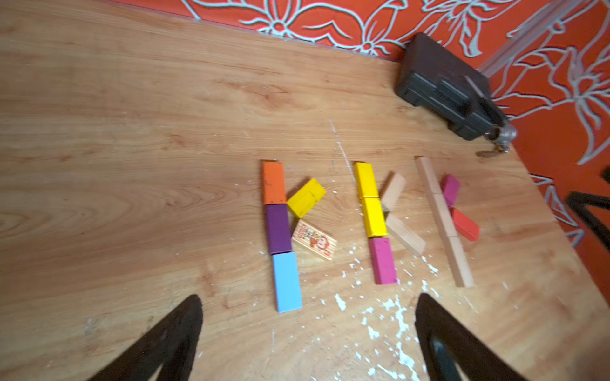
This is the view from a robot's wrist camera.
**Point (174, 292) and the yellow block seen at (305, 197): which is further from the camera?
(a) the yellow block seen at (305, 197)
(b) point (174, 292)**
(a)

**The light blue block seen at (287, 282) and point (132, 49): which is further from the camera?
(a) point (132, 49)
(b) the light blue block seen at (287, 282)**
(a)

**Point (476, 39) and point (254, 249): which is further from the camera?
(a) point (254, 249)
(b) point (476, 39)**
(b)

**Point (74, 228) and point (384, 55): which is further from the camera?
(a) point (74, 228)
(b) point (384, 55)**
(b)

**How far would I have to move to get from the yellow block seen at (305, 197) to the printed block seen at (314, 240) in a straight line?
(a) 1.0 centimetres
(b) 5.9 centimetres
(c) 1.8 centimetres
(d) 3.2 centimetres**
(b)

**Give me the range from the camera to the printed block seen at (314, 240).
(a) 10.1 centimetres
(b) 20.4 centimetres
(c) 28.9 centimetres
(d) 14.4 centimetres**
(c)

